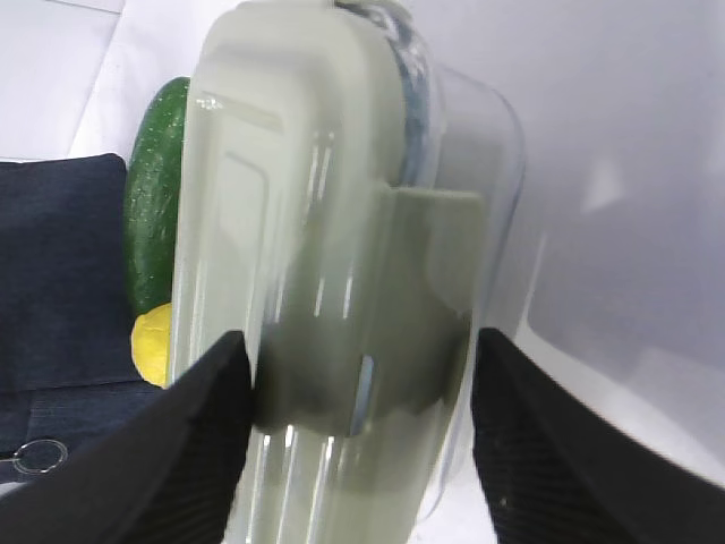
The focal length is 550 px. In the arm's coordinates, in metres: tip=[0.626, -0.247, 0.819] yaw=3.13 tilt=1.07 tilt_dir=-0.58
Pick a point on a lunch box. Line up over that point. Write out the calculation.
Lunch box: pixel (329, 283)
Going straight down, the gripper lands at: (359, 367)
Error right in the picture ≈ 0.020 m, ignoring height (the point only appears left of the landing spot because of the viewpoint)
Error up in the picture ≈ 0.018 m
Picture right, in the arm's axes = (cos(yaw), sin(yaw)) = (cos(3.13), sin(3.13)) = (-1.000, 0.012)
Picture up, in the arm's axes = (-sin(yaw), cos(yaw)) = (-0.012, -1.000)
Move = error right * picture right + error up * picture up = 0.020 * (-1.000, 0.012) + 0.018 * (-0.012, -1.000) = (-0.020, -0.018) m
New position = tip + move = (0.626, -0.247) + (-0.020, -0.018) = (0.606, -0.265) m
Distance to move = sqrt((-0.020)^2 + (-0.018)^2) = 0.027 m
Lined up before the move (within 0.02 m)? 0.027 >= 0.02, so no
